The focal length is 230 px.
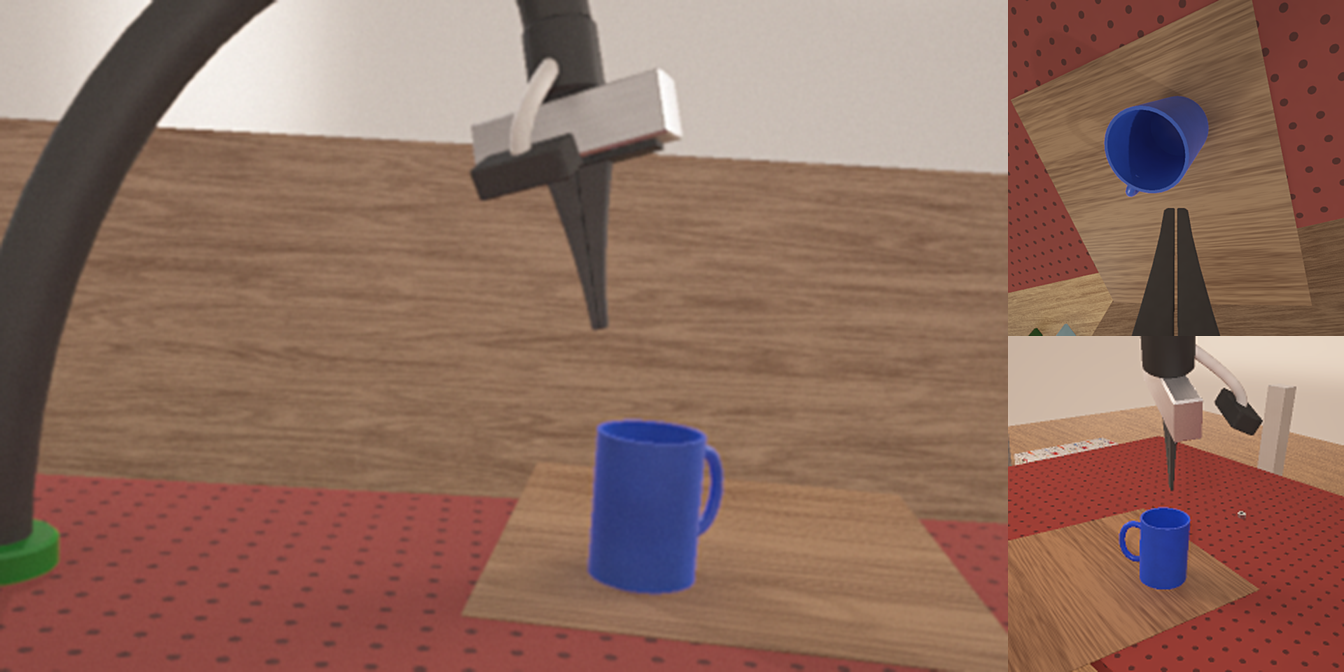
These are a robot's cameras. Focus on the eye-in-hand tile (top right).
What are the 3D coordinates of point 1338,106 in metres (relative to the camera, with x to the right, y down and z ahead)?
(0.170, -0.064, 0.235)

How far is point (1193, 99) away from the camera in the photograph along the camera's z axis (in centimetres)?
27.2

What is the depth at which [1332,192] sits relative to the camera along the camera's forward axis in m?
0.27

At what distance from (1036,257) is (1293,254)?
49.4cm

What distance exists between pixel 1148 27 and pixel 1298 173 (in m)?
0.24

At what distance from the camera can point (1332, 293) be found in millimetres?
533

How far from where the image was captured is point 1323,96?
0.23m

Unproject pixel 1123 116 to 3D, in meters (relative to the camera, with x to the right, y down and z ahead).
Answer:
(-0.046, -0.045, 0.197)

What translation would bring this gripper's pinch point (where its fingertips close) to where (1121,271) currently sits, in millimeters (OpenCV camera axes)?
(-101, 168, 297)

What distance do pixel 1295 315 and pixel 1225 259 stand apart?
1.132 feet

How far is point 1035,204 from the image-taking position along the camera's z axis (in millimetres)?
422

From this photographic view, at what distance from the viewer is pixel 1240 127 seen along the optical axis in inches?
10.57

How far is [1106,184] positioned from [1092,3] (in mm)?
238

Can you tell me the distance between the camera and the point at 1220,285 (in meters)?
0.36

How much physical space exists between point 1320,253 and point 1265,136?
570mm

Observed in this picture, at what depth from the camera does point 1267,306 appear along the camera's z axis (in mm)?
581

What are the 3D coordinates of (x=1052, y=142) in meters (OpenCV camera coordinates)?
(-0.193, -0.040, 0.356)

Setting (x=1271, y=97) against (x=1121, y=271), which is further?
(x=1121, y=271)

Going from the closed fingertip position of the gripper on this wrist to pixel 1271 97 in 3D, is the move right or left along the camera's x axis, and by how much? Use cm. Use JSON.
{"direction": "right", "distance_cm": 10.5}

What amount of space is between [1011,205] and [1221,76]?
45.2cm

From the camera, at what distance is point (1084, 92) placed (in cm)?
31.0
